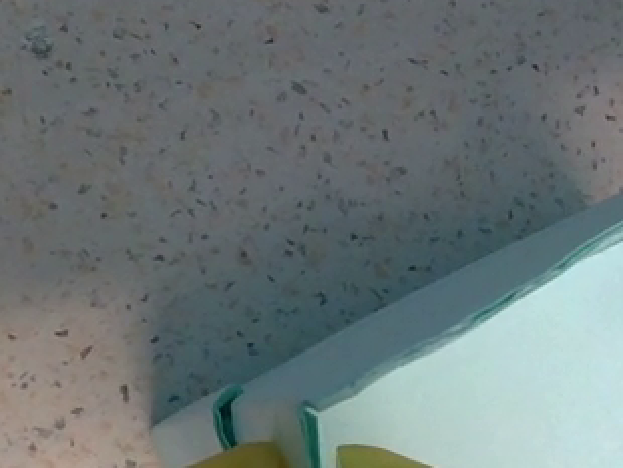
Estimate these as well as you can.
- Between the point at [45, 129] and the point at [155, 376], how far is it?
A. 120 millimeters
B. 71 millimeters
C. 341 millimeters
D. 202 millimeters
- B
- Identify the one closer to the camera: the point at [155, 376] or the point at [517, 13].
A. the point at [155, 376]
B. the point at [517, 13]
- A
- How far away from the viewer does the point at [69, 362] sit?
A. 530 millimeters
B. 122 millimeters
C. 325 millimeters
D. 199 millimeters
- D
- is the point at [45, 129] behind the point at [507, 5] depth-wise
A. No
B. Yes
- A
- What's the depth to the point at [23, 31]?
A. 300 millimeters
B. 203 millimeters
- B
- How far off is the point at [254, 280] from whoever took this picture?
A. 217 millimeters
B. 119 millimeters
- A
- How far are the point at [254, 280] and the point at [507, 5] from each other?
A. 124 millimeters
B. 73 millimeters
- A
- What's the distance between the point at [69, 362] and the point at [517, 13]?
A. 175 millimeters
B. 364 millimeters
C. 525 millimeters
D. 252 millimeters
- A
